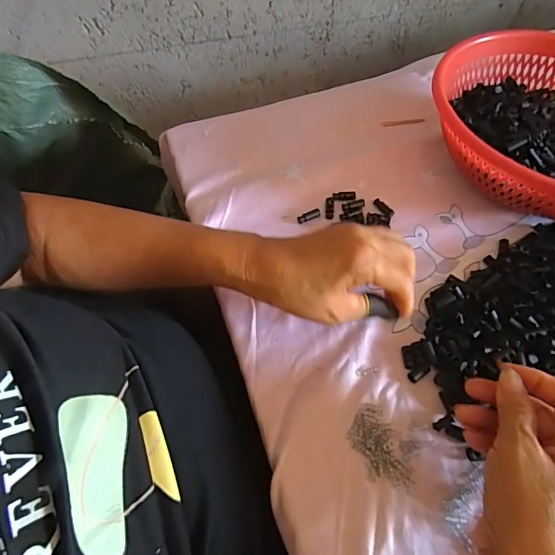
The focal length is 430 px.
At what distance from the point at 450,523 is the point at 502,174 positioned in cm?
28.8

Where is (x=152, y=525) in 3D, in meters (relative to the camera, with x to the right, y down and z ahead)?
(-0.068, 0.130, 0.248)

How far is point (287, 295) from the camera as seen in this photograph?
32.0 cm

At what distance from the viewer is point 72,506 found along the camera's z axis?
0.715 ft

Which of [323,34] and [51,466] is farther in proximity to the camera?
[323,34]

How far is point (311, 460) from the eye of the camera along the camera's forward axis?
13.23 inches

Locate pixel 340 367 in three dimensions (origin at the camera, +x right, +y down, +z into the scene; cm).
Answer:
(5.2, 7.1, 37.1)

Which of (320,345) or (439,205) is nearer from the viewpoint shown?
(320,345)

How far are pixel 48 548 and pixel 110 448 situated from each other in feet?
0.17

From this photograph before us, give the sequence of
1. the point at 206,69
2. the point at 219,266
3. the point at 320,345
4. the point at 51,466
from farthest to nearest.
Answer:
the point at 206,69 > the point at 320,345 > the point at 219,266 > the point at 51,466

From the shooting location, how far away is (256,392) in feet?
1.18

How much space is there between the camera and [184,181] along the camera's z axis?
473 mm

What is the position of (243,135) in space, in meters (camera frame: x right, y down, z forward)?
(-0.041, -0.177, 0.508)

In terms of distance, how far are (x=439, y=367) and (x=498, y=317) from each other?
0.07m

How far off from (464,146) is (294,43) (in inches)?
18.60

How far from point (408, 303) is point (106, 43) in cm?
61.9

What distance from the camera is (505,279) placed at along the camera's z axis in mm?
399

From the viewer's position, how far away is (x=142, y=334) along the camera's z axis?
333 millimetres

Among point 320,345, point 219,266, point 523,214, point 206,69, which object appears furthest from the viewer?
point 206,69

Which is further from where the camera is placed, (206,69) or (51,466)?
(206,69)

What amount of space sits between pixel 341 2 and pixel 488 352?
63.8 cm

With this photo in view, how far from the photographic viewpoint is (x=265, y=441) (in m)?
0.34

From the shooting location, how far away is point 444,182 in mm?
478
